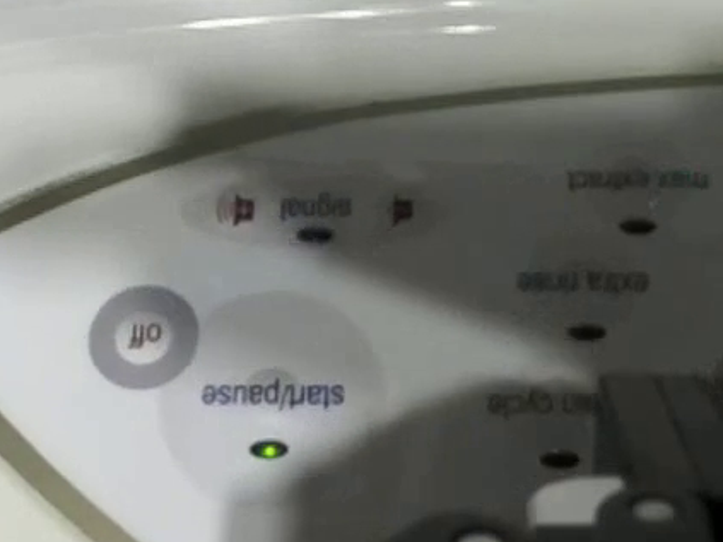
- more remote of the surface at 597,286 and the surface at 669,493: the surface at 597,286
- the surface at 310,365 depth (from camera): 209 millimetres
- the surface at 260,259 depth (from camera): 218 millimetres
